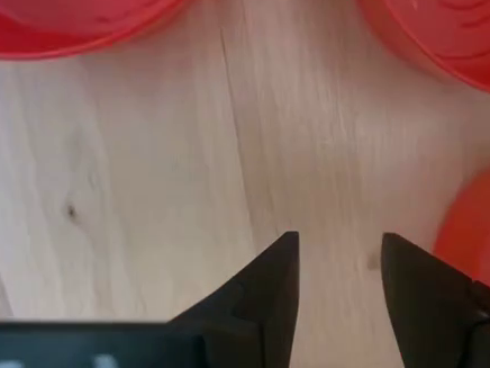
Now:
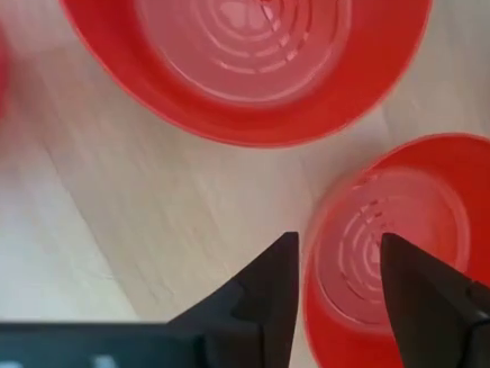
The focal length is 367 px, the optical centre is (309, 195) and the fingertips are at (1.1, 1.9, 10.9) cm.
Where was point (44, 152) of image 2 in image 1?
[220, 52]
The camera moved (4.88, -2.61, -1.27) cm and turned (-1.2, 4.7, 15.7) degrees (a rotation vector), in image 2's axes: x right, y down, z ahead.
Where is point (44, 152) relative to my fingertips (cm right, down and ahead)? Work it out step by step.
In image 1: (220, 52)
Lens distortion: small
With the camera's turn undone = (220, 52) rotated by (1.2, -4.7, -15.7) degrees = (149, 74)
Disparity in x = 149 - 44 = 105 px
Pixels from centre = 149 - 309 = -160 px
Depth = (focal length * move right - pixels from centre * move ahead) / disparity = (367 * 4.88 - (-160) * (-1.27)) / 105 = (1790.96 - 203.2) / 105 = 1587.76 / 105 = 15.1 cm
Right of the camera ≈ -11.1 cm
Down from the camera ≈ -1.8 cm
Offset = (right, down, depth) - fingertips = (-11.1, -1.8, 15.1) - (1.1, 1.9, 10.9) = (-12.2, -3.7, 4.2) cm
Between the fingers? no
